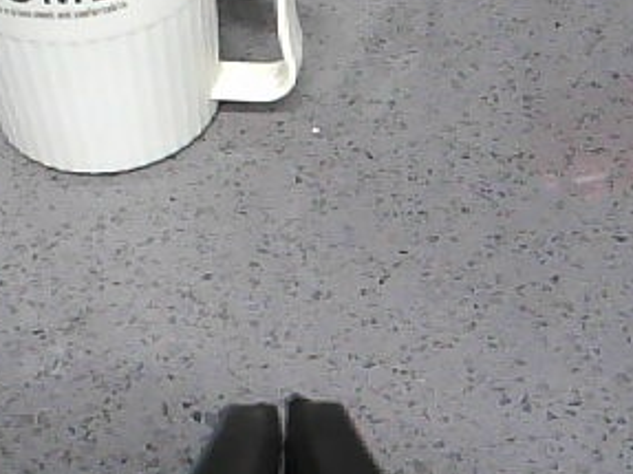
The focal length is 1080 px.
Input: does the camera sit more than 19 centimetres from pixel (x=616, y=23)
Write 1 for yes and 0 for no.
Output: 1
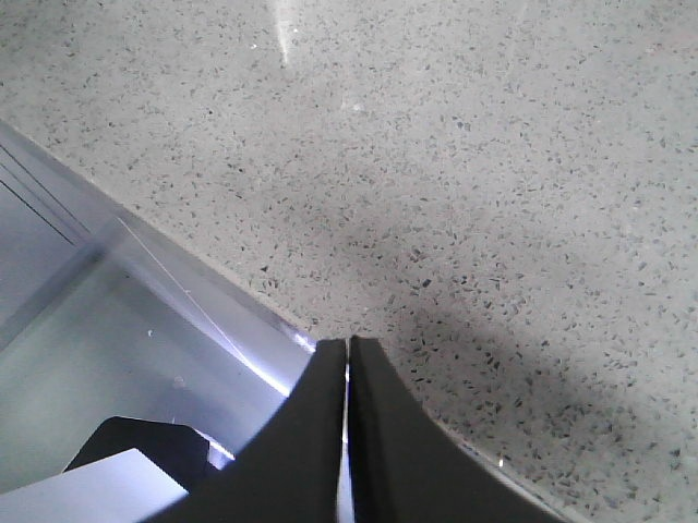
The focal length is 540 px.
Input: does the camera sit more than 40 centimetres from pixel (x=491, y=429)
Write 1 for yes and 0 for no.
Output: 0
